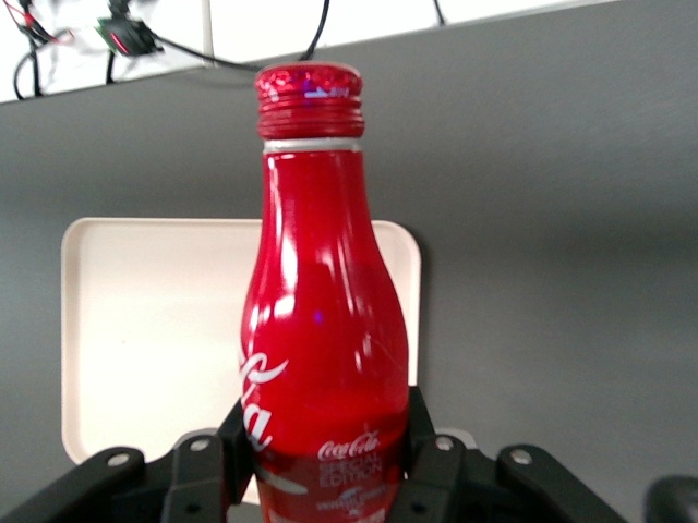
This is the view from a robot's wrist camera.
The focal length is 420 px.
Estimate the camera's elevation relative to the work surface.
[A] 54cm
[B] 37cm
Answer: B
